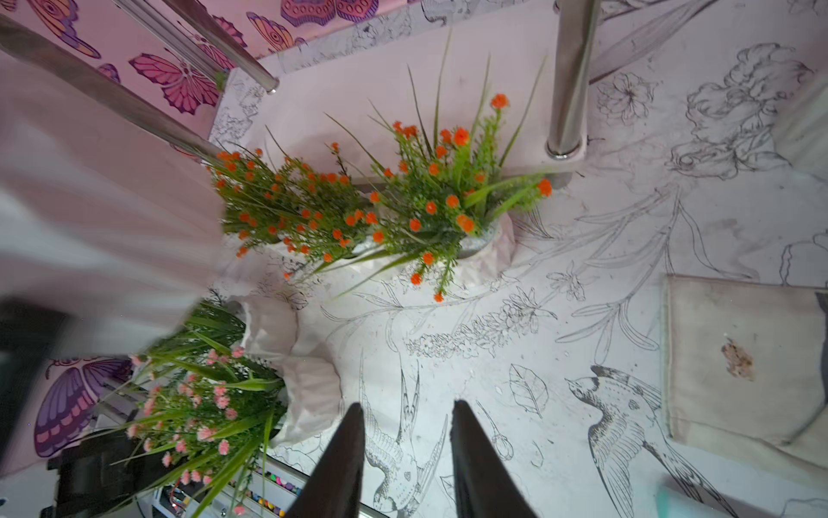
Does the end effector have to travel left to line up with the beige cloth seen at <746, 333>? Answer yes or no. no
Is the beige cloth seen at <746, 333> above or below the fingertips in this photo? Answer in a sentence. In the photo, the beige cloth seen at <746, 333> is above the fingertips.
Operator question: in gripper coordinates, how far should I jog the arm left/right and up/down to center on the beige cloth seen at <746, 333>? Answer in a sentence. To center the beige cloth seen at <746, 333> on the tool axis, the gripper moves 27.3 cm to the right and 7.0 cm down.
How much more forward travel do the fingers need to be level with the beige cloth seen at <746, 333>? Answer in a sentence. The axial distance from the jaws to the beige cloth seen at <746, 333> is 12.3 cm.
